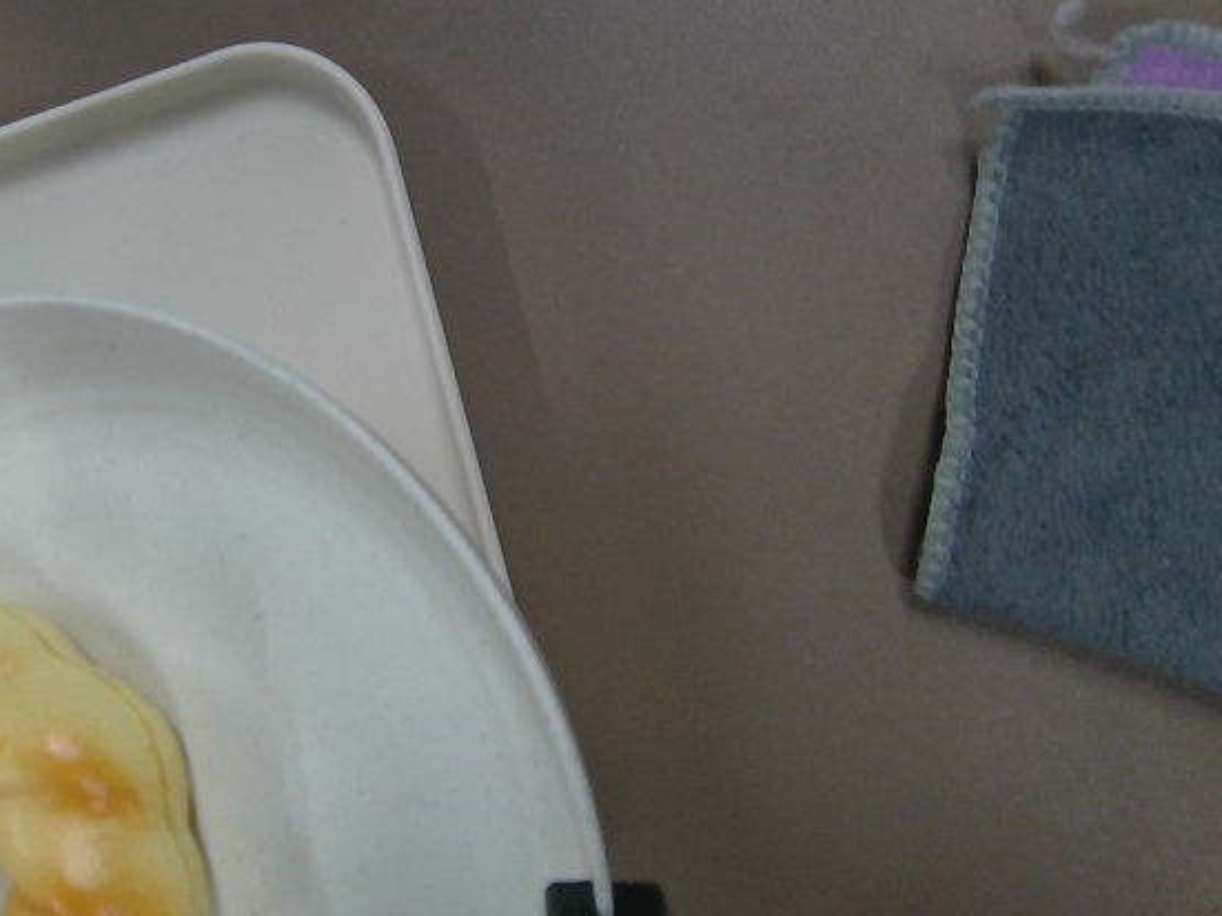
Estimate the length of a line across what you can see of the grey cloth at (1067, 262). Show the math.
True size ≈ 13.5 cm
Edges: (1067, 3), (1067, 644)
Size in pixels = 644 - 3 = 641 px
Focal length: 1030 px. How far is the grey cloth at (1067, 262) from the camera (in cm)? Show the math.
Distance = focal length × true size / size in pixels = 1030 × 13.5 / 641 = 21.7 cm
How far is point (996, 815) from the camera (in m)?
0.226
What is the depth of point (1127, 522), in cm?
21.1
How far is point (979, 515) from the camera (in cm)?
21.4
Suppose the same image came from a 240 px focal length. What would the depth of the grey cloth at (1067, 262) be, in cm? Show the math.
Distance = focal length × true size / size in pixels = 240 × 13.5 / 641 = 5.1 cm
